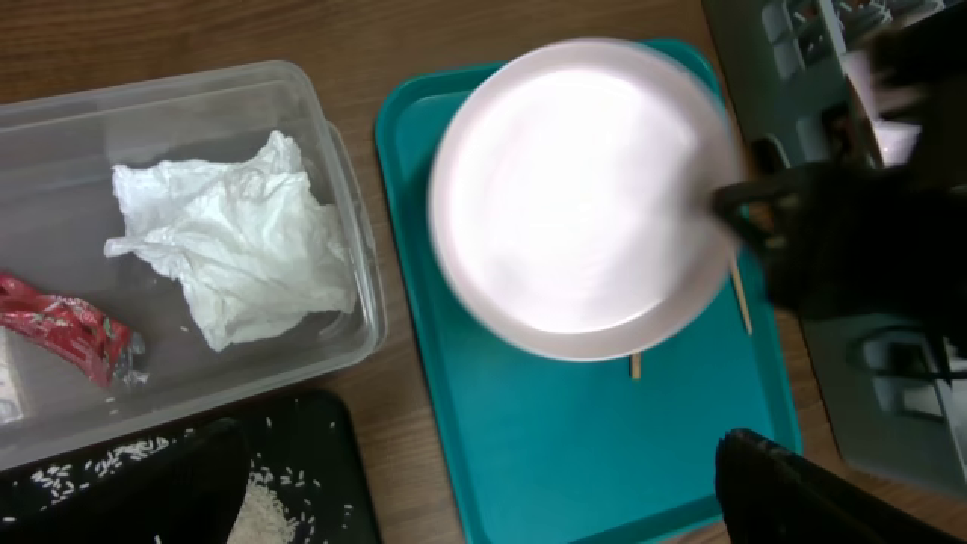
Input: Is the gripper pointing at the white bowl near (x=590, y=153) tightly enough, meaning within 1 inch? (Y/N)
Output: N.
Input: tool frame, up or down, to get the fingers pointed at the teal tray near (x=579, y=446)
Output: Down.
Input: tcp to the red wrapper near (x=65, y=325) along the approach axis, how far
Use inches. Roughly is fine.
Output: 8 inches.
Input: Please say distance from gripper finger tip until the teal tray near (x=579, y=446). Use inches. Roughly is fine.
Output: 13 inches.
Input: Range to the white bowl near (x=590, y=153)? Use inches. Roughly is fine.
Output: 12 inches.
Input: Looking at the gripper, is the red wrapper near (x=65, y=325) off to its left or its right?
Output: Left.
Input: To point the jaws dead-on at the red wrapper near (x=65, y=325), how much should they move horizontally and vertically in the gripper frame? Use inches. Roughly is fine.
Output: Left by 11 inches, down by 4 inches.
